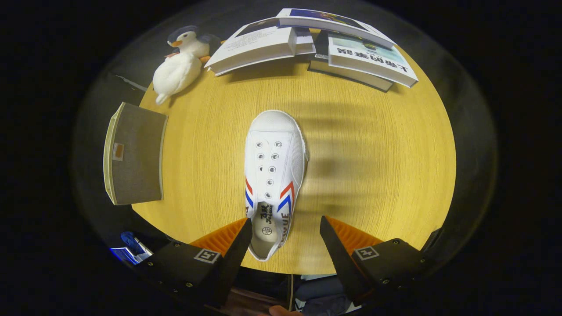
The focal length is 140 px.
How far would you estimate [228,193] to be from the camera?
0.789ft

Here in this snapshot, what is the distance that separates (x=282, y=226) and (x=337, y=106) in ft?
0.76

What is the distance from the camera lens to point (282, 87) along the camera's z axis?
239 mm

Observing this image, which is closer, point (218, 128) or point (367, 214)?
point (367, 214)

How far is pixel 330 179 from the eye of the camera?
214 mm

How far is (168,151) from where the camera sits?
0.28 metres

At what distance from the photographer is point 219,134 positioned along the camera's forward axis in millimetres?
253

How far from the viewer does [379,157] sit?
0.20 meters

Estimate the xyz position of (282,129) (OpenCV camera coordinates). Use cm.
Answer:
(-0.5, -5.2, 18.5)

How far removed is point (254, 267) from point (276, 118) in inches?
12.87

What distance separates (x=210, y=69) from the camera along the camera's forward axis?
190 millimetres

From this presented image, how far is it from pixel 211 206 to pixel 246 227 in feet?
0.51

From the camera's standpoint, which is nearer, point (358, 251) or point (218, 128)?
point (358, 251)

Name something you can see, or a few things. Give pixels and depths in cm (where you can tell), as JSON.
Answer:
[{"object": "round wooden worktop", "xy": [373, 175], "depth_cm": 20.2}, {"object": "plush penguin", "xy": [180, 63]}, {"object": "grey-brown fabric storage box", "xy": [134, 153]}]

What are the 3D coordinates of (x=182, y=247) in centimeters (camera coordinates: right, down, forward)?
(-7.2, 6.8, 6.4)

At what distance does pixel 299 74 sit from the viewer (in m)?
0.24

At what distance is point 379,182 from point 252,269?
31.5cm
